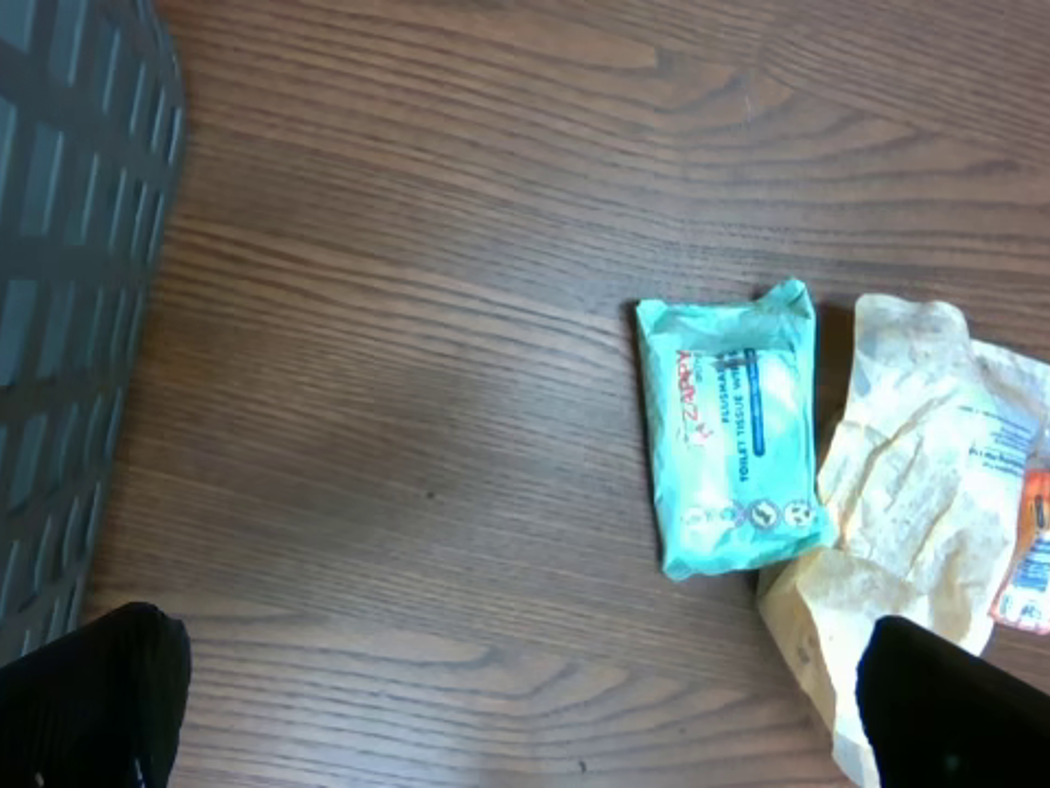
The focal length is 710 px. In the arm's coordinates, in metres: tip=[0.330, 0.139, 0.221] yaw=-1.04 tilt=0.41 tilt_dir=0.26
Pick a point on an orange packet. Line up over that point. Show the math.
Orange packet: at (1035, 605)
Spot straight below the gripper: (457, 437)
Error right in the picture ~ 0.256 m
Error up in the picture ~ -0.070 m
Picture right, in the arm's axes = (cos(yaw), sin(yaw)) = (cos(-1.04), sin(-1.04)) = (0.506, -0.862)
Picture up, in the arm's axes = (-sin(yaw), cos(yaw)) = (0.862, 0.506)
Move = error right * picture right + error up * picture up = 0.256 * (0.506, -0.862) + (-0.070) * (0.862, 0.506) = (0.069, -0.256) m
New position = tip + move = (0.330, 0.139) + (0.069, -0.256) = (0.399, -0.117) m
Length of the move = sqrt(0.069**2 + (-0.256)**2) = 0.265 m
Lined up to begin with (within 0.02 m)? 0.265 >= 0.02, so no
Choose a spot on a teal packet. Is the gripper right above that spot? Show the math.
Teal packet: at (725, 353)
Spot straight below the gripper: (457, 437)
Error right in the picture ~ 0.114 m
Error up in the picture ~ 0.040 m
Picture right, in the arm's axes = (cos(yaw), sin(yaw)) = (cos(-1.04), sin(-1.04)) = (0.506, -0.862)
Picture up, in the arm's axes = (-sin(yaw), cos(yaw)) = (0.862, 0.506)
Move = error right * picture right + error up * picture up = 0.114 * (0.506, -0.862) + 0.040 * (0.862, 0.506) = (0.092, -0.078) m
New position = tip + move = (0.330, 0.139) + (0.092, -0.078) = (0.422, 0.061) m
Length of the move = sqrt(0.092**2 + (-0.078)**2) = 0.121 m
Lined up (within 0.02 m)? 0.121 >= 0.02, so no
